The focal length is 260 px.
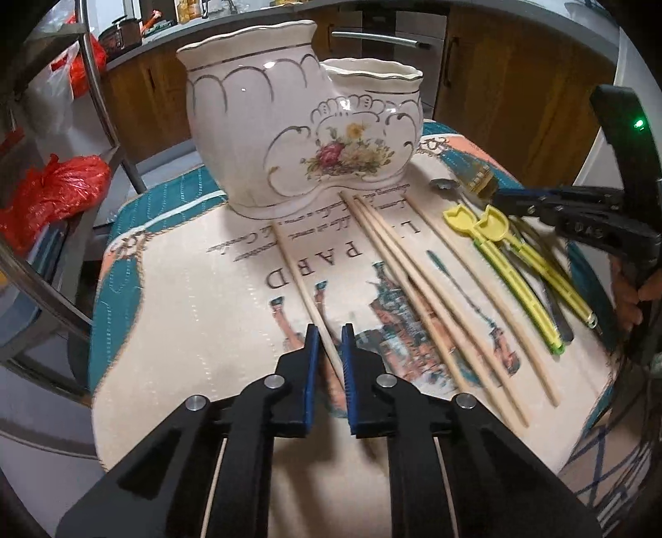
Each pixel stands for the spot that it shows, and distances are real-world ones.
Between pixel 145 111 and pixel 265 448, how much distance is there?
159.8 centimetres

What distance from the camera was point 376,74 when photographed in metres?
0.119

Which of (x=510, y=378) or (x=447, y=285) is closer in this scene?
(x=510, y=378)

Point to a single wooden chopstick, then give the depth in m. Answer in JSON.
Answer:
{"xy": [296, 273], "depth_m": 0.152}

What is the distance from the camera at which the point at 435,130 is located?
0.868ft

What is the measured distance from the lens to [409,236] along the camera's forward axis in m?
0.168

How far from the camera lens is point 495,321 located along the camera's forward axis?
12.9 centimetres

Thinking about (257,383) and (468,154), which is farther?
(468,154)

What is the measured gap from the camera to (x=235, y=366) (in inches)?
4.71

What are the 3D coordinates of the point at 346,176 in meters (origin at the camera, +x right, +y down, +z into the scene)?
(0.014, -0.072, 0.185)

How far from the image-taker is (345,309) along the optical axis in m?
0.138

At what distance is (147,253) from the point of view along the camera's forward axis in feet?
0.534

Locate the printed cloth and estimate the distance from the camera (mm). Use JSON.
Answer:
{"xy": [199, 315], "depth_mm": 136}

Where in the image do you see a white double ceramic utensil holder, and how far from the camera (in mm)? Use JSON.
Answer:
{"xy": [302, 120], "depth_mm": 122}

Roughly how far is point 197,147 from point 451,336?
187 millimetres

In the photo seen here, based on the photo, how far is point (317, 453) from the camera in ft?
0.311

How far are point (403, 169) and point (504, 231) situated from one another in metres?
0.094

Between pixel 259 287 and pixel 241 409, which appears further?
pixel 259 287

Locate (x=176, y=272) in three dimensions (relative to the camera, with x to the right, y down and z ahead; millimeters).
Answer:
(-104, 1, 153)

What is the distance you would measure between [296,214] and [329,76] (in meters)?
0.101
